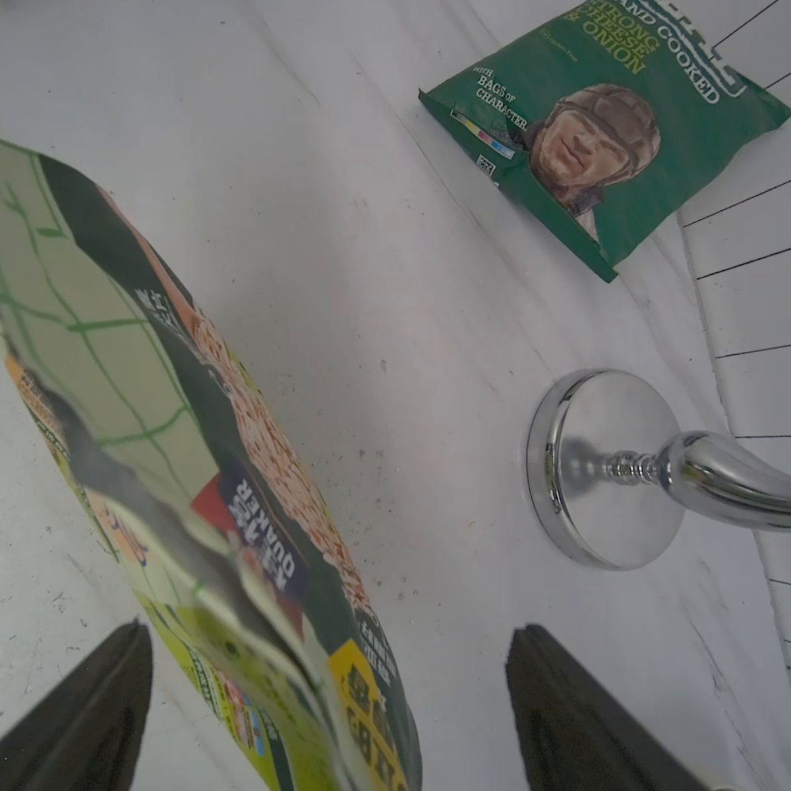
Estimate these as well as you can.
Q1. How far is it from the fingertips to the dark green crisp bag at (606, 113)? Tell me briefly.
A1. I'd put it at 39.0cm.

Q2. How far is it from the fingertips to the chrome hook stand at (610, 496)? Tell me briefly.
A2. I'd put it at 33.1cm.

